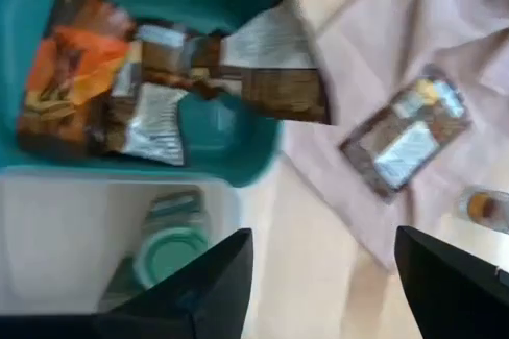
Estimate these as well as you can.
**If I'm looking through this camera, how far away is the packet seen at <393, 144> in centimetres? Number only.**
32.7

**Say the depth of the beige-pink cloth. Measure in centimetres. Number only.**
32.8

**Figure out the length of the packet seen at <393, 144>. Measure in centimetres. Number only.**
12.3

